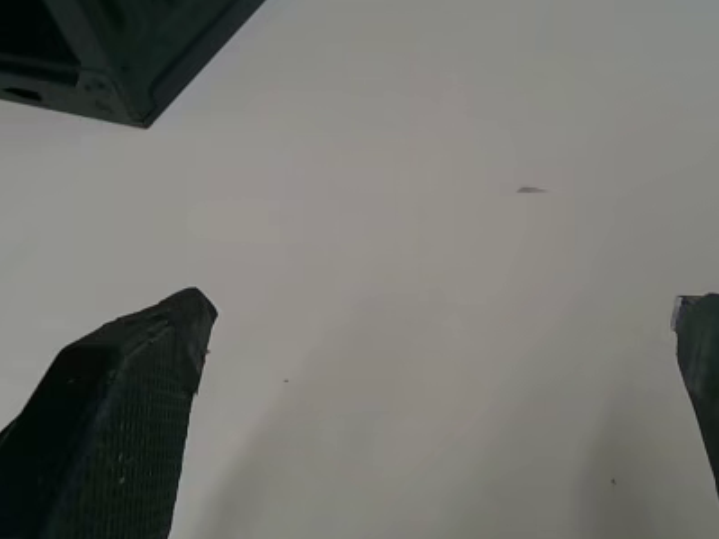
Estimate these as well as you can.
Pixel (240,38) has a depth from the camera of 26.9 centimetres.
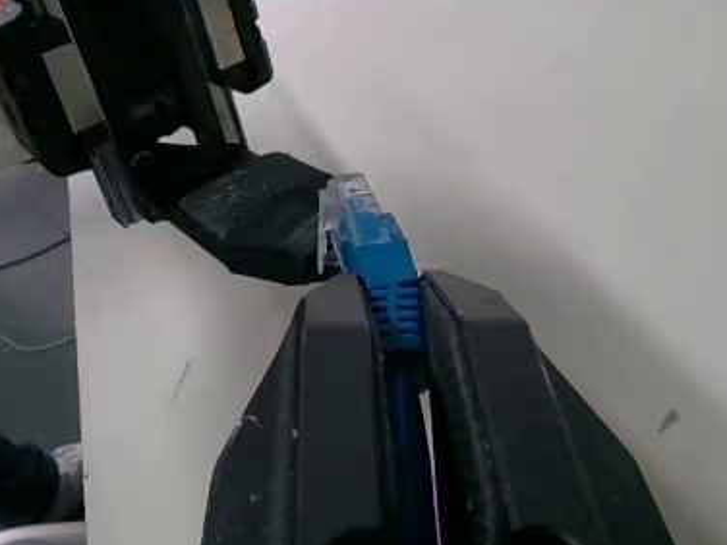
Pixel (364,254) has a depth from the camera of 10.0 centimetres.
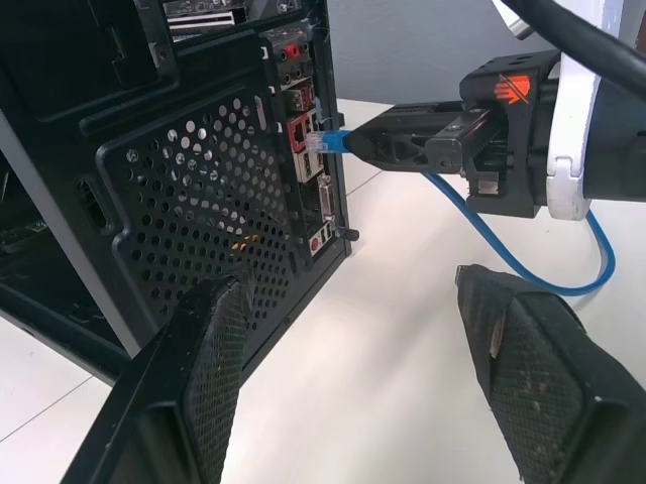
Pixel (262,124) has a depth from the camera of 21.6 centimetres.
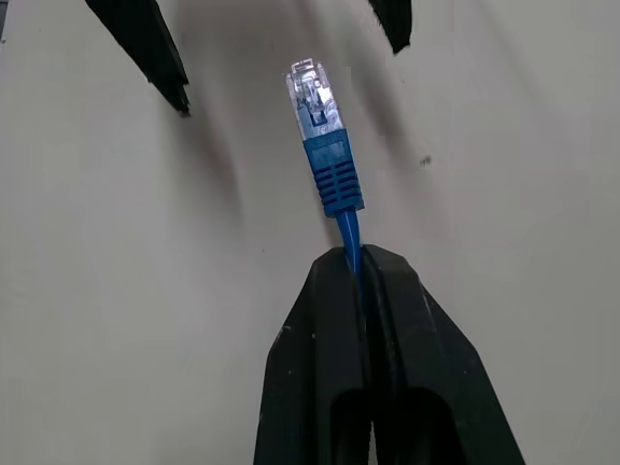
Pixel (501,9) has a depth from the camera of 18.9 centimetres.
